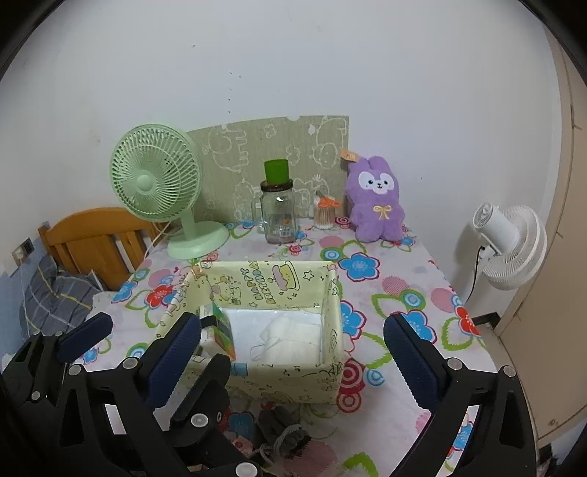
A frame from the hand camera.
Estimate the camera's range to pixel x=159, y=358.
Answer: The depth is 7.0 cm.
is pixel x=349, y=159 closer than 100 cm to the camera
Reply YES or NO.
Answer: YES
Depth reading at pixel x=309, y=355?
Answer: 24.9 cm or so.
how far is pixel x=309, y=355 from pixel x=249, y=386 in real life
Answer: approx 8.3 cm
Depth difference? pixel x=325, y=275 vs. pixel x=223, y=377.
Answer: Around 19.7 cm, I think.
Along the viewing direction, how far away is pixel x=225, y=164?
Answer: 56.2 cm or so.
